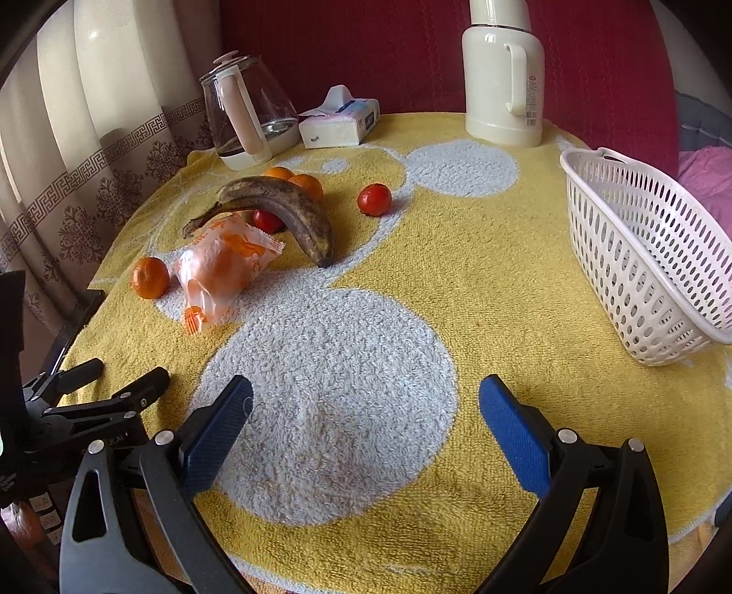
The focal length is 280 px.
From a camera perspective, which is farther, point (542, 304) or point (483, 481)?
point (542, 304)

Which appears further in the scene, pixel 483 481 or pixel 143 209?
pixel 143 209

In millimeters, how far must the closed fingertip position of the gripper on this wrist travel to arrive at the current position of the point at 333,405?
24

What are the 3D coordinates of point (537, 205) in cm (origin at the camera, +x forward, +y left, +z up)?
(21.5, -16.3, 8.8)

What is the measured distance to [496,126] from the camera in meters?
0.309

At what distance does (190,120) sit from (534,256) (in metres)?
1.006

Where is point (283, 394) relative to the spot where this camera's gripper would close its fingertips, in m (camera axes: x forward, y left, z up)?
(0.015, 0.045, -0.015)

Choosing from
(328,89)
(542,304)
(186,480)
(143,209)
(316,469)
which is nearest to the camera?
(186,480)

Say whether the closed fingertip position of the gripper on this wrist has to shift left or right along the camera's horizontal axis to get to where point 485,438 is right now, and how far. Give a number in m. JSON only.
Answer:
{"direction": "right", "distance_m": 0.056}

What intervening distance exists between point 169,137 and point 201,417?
0.866 meters

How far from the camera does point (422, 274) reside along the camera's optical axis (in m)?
0.184

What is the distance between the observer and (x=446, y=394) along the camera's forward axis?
12.9cm

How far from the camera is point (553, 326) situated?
0.455 feet

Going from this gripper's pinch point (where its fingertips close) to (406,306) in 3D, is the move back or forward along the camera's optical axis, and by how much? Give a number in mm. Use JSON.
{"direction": "forward", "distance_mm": 40}

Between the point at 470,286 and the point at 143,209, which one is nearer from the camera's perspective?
the point at 470,286

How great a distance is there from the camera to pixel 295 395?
0.144 meters

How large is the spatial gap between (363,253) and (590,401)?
18.2 centimetres

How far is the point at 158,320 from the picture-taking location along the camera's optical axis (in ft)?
0.664

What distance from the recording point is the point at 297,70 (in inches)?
28.22

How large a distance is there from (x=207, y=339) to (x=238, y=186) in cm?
12.7

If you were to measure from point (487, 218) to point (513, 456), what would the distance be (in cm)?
19.1

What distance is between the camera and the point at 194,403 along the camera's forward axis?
0.145m

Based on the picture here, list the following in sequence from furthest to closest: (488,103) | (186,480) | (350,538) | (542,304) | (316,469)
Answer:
1. (488,103)
2. (542,304)
3. (316,469)
4. (350,538)
5. (186,480)

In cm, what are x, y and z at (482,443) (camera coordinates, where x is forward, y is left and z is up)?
(10.9, -5.5, -6.6)

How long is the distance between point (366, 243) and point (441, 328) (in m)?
0.094

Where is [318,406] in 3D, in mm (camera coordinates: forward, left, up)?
(137, 23, -55)

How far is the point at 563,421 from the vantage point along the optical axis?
10.4cm
